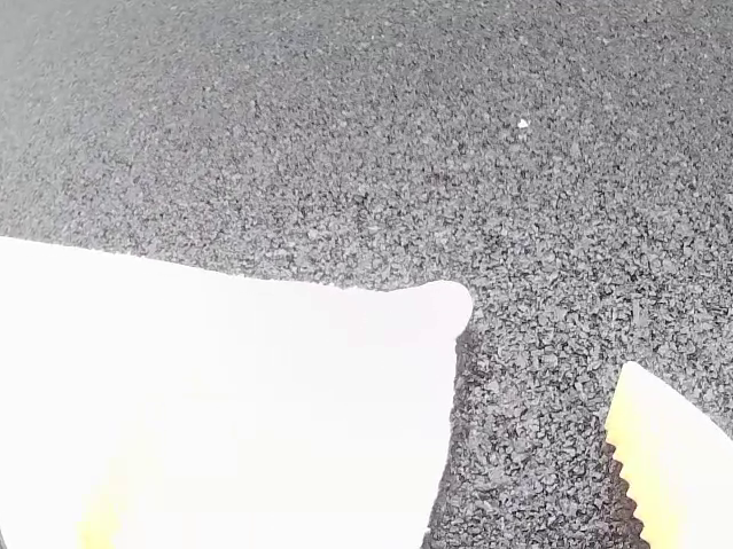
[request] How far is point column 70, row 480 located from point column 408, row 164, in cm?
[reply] 11.6cm
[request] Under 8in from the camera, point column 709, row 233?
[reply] Yes
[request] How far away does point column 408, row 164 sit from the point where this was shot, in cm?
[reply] 15.8cm
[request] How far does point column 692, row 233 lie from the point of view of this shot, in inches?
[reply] 5.0in
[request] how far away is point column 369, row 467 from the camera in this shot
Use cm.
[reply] 11.4cm
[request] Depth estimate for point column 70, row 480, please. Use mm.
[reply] 129mm
